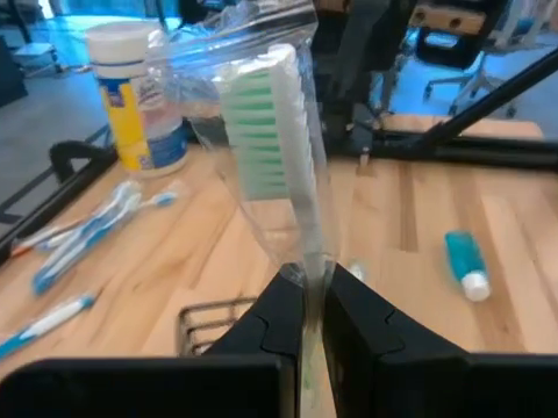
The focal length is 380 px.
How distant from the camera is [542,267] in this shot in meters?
0.421

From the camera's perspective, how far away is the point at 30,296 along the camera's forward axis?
41.1 centimetres

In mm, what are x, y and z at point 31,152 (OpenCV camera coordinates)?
(-1627, -372, 2453)

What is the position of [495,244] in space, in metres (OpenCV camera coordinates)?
(0.263, 0.043, 0.454)

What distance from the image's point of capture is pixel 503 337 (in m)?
0.354

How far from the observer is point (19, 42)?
3.813 metres

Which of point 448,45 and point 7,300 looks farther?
point 7,300

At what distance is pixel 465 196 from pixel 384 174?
0.393 ft

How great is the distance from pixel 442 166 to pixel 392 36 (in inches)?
17.20

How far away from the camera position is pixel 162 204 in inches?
21.19

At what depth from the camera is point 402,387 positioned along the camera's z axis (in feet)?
0.163

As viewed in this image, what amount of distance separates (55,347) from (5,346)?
4.6 cm

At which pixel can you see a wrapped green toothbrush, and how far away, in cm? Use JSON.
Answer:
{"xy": [274, 146], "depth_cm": 7.2}

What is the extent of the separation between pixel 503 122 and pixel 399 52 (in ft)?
1.958

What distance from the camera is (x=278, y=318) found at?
71 millimetres

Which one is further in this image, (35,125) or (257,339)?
(35,125)

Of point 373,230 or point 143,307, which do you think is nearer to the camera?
point 143,307

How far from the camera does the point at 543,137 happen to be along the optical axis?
635 mm
